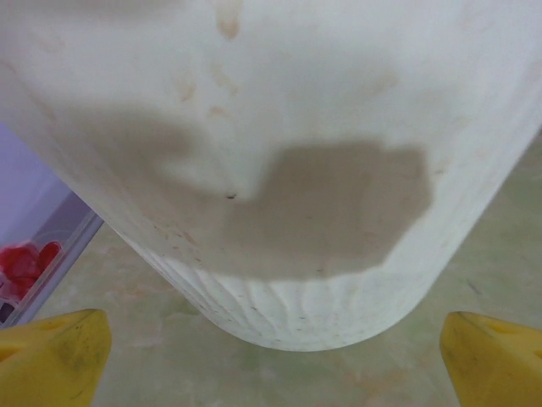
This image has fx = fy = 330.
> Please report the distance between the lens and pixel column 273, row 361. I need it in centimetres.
About 20.8cm
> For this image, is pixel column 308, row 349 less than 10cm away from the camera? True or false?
False
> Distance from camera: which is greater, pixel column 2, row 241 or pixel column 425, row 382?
Pixel column 2, row 241
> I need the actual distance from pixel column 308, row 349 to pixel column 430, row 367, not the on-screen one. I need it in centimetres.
About 7.1cm
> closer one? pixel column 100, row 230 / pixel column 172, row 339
Pixel column 172, row 339
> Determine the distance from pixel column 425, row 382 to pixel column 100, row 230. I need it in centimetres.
About 28.2cm
